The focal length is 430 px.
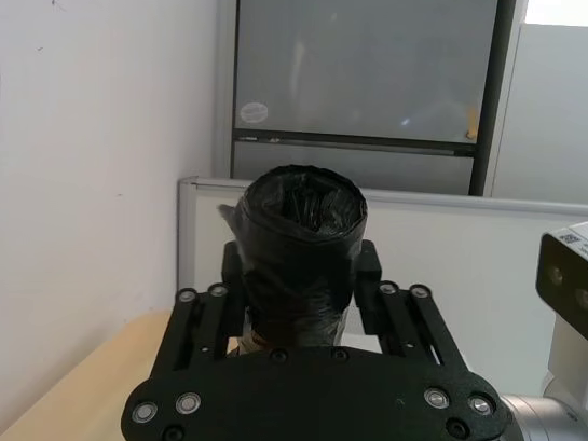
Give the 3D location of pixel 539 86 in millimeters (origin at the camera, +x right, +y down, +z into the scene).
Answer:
(603, -328, 1048)

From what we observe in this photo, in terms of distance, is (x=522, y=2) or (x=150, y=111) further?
(x=522, y=2)

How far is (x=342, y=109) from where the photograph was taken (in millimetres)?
1169

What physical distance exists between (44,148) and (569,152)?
114.2 cm

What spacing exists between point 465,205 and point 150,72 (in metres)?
0.615

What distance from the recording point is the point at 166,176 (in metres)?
0.803

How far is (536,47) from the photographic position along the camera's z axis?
1.036 m

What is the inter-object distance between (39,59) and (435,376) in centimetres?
45.4

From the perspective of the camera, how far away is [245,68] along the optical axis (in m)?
1.169

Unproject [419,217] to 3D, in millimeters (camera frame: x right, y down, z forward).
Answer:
(244, -6, 837)

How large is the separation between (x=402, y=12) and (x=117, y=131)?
0.873 m

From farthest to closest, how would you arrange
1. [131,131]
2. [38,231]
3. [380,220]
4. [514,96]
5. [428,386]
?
1. [514,96]
2. [380,220]
3. [131,131]
4. [38,231]
5. [428,386]

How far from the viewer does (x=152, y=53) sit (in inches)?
26.11

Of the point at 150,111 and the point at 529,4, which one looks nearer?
the point at 150,111

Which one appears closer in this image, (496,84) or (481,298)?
(481,298)

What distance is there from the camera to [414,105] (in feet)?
3.794

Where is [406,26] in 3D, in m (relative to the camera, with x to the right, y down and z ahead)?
(0.297, -0.515, 1.130)

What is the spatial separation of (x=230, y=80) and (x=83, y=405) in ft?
2.748

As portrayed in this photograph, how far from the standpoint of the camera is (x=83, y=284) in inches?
21.12

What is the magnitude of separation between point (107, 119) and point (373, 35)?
82.6 centimetres

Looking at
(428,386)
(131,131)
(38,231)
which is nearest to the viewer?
(428,386)

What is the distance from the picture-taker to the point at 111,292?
61.7cm

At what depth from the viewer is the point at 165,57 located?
2.357 ft
